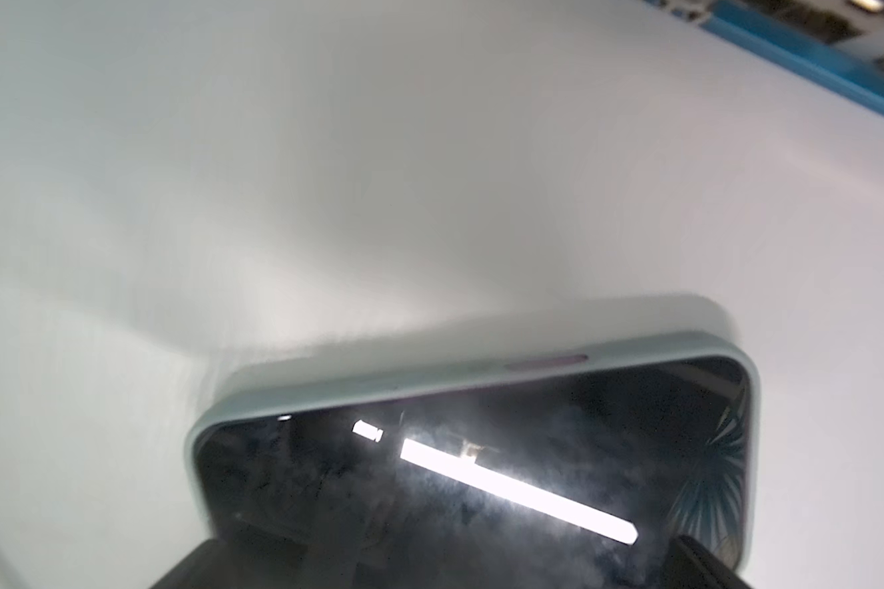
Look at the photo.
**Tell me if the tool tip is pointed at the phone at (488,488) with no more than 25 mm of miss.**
yes

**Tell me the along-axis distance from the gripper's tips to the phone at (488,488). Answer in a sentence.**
In the pointing direction, the distance still to close between the jaws and the phone at (488,488) is 25 mm.

